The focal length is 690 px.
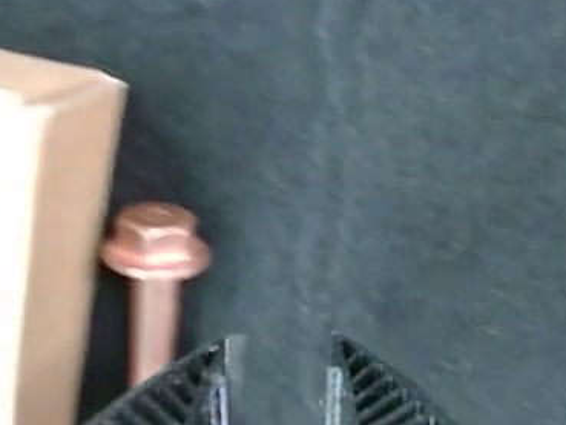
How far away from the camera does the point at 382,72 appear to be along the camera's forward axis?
12.3 cm

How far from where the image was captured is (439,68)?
0.12 metres

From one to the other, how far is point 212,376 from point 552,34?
8.2 centimetres

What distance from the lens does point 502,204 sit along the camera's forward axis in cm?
13.5

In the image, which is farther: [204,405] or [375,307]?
[375,307]

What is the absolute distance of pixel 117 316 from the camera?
0.15m

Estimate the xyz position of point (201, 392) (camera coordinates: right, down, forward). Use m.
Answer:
(-0.013, 0.029, 0.110)

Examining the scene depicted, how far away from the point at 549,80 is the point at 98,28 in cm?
8.0

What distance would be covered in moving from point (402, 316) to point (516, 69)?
55mm

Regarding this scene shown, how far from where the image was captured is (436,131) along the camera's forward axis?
128 mm

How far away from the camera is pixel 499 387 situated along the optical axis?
152 mm

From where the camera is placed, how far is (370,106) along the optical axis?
0.415ft

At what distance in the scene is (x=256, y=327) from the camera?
0.489ft

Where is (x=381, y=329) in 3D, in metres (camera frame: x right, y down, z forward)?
(0.021, 0.025, 0.148)

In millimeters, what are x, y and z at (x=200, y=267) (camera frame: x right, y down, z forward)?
(-17, 11, 141)

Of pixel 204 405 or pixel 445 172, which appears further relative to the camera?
pixel 445 172

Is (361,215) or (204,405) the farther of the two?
(361,215)

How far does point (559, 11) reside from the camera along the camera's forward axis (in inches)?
4.61

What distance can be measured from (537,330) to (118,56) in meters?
0.10

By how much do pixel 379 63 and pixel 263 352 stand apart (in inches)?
2.64

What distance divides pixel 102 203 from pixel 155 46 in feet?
0.12
